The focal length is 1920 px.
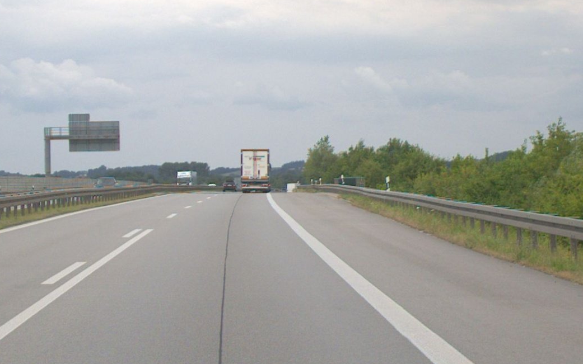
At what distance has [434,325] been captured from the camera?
1869 centimetres

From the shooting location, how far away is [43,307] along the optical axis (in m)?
20.4

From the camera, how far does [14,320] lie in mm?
18506

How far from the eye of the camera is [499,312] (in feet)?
66.3

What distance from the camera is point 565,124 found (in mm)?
58798

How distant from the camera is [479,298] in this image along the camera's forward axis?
2254 cm

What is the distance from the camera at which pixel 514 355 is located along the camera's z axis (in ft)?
51.6

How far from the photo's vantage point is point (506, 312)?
20.4 meters
